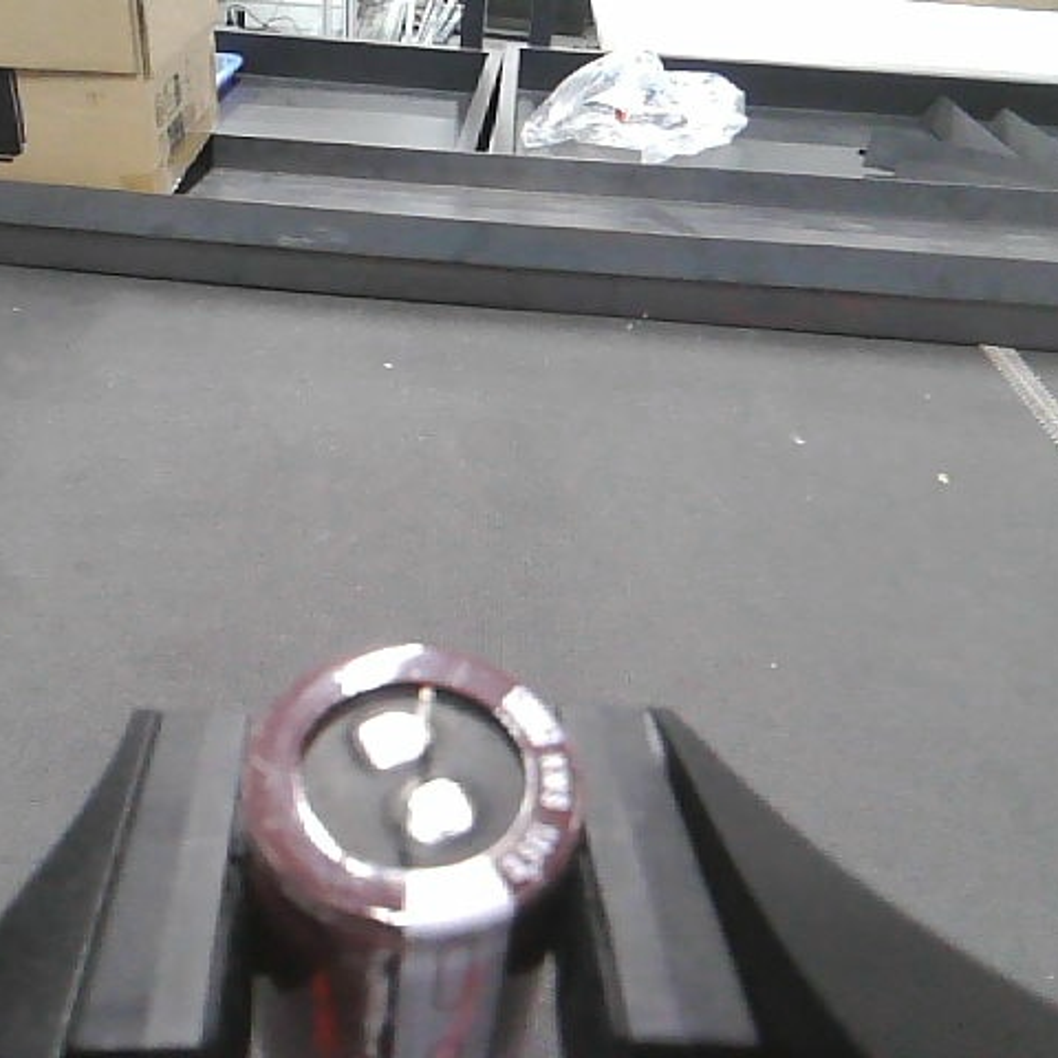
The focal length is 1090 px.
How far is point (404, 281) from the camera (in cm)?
93.7
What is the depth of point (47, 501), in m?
0.702
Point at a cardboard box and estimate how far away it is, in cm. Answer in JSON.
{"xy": [89, 93], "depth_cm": 91.6}
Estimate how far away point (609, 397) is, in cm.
82.3
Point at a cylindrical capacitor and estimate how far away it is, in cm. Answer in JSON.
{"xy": [413, 792], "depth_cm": 9.3}
